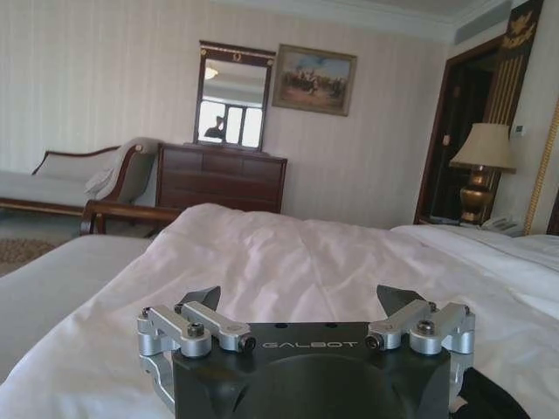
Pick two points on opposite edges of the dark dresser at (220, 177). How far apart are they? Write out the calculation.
True span ≈ 111.6 cm
Edges: (158, 175), (283, 181)
Span in pixels = sqrt((283 - 158)^2 + (181 - 175)^2) = 125 px
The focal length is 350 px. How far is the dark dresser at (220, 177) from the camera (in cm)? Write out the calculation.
Depth = focal length * true span / span in pixels = 350 * 111.6 / 125 = 312.5 cm
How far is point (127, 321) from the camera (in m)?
0.548
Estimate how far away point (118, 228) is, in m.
3.210
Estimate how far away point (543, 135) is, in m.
2.229
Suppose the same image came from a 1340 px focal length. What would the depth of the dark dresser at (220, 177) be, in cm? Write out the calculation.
Depth = focal length * true span / span in pixels = 1340 * 111.6 / 125 = 1196.4 cm
